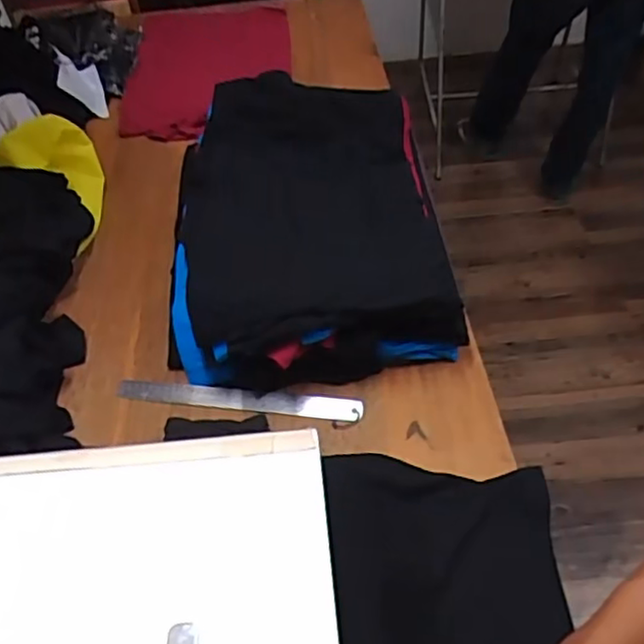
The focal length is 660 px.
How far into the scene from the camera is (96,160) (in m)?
1.144

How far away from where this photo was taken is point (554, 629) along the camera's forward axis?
0.621 m

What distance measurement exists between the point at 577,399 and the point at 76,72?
4.687ft

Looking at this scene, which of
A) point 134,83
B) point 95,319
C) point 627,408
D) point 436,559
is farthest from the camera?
point 627,408

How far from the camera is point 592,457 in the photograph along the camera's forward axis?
162.2 cm

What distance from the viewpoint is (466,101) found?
2.691 meters

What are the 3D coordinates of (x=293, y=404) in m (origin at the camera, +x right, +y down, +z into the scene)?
(-0.037, 0.105, 0.847)

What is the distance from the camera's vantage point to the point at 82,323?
0.959 metres

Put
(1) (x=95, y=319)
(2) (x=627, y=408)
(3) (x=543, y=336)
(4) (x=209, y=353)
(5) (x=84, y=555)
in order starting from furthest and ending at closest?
(3) (x=543, y=336), (2) (x=627, y=408), (1) (x=95, y=319), (4) (x=209, y=353), (5) (x=84, y=555)

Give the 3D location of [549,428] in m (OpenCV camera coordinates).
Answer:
(0.583, 0.273, 1.691)

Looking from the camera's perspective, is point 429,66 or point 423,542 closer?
point 423,542

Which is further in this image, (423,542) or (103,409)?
(103,409)

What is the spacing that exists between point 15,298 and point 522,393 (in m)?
1.326

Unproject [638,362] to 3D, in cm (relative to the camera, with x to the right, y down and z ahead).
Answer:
(87.8, 11.2, 183.5)

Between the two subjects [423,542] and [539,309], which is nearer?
[423,542]

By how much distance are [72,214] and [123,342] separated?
0.279 meters

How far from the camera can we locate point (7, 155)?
1.098m

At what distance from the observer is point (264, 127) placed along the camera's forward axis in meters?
1.057

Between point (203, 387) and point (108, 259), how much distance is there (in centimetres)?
31.9

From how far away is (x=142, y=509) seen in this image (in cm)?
59.2

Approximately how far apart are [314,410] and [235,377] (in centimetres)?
11.1

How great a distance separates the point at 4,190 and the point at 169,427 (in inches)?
20.20

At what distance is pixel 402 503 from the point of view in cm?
71.4
